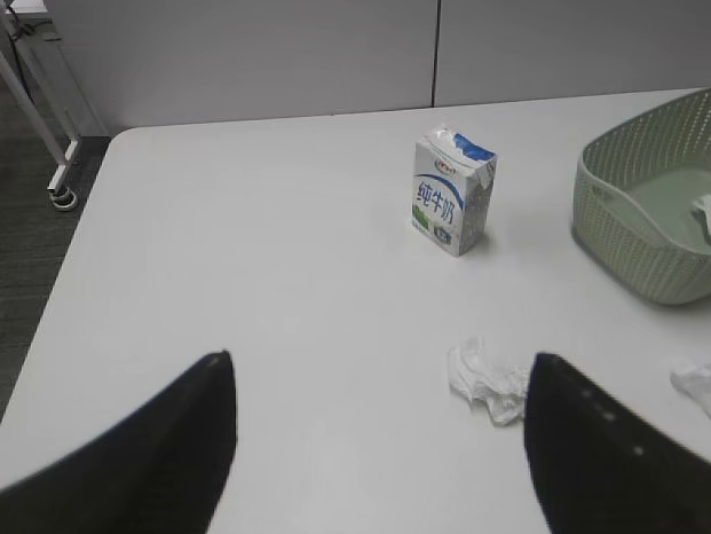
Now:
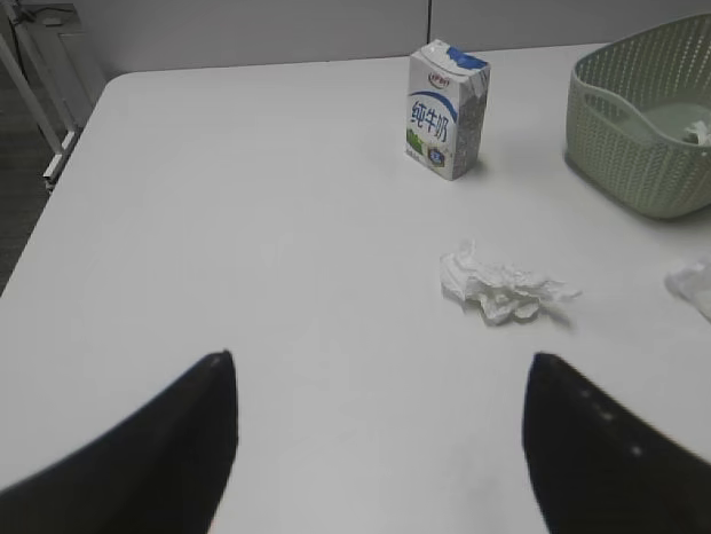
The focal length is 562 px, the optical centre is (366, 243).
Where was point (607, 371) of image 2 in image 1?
hidden
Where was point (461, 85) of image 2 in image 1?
[468, 178]
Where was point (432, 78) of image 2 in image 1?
[438, 164]
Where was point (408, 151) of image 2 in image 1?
[414, 223]
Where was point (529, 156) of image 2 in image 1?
[535, 229]
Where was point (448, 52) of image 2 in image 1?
[454, 139]
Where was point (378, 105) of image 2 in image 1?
[384, 168]
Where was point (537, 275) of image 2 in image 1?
hidden
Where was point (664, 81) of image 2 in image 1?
[672, 148]
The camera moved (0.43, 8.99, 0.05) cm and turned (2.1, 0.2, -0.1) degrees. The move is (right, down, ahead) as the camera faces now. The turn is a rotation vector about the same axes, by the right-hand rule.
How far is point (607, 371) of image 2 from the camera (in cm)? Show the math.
In image 1: hidden, so can't triangulate
Depth by eye ≈ 37.2 cm
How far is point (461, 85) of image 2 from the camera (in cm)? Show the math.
In image 1: (468, 178)
Lens distortion: small
Corrected for the turn = (468, 178) rotated by (-2.1, -0.2, 0.1) degrees = (466, 199)
Parallax in y = 199 - 85 = 114 px
Pixels from centre = 199 - 243 = -44 px
Depth = (focal length * move down - pixels from centre * move ahead) / parallax = (562 * 8.99 - (-44) * 0.05) / 114 = (5052.38 - (-2.2)) / 114 = 5054.58 / 114 = 44.3 cm
